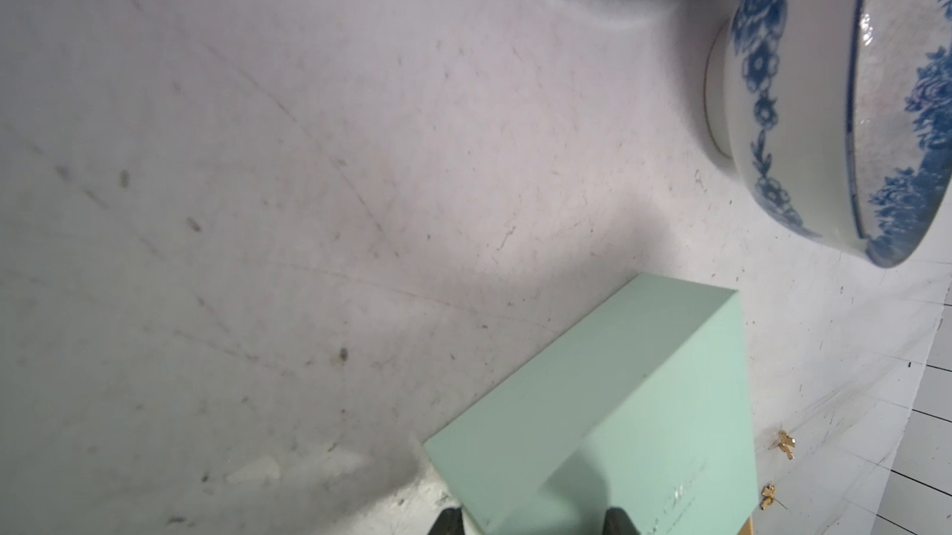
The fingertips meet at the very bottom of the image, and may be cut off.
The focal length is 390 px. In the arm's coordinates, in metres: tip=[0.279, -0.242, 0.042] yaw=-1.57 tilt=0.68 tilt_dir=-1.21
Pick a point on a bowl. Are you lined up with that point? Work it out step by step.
Bowl: at (850, 47)
Going straight down, the gripper lands at: (514, 522)
Error right in the image ≈ 0.065 m
Error up in the image ≈ 0.099 m
Image right, in the arm's axes = (cos(yaw), sin(yaw)) = (cos(-1.57), sin(-1.57)) = (0.001, -1.000)
Image up, in the arm's axes = (-sin(yaw), cos(yaw)) = (1.000, 0.001)
Move = error right · image right + error up · image up = 0.065 · (0.001, -1.000) + 0.099 · (1.000, 0.001) = (0.099, -0.065) m
Goal = tip + move = (0.279, -0.242) + (0.099, -0.065) = (0.378, -0.307) m
Distance to move = √(0.099² + (-0.065)²) = 0.118 m
Lined up (within 0.02 m)? 0.118 ≥ 0.02, so no
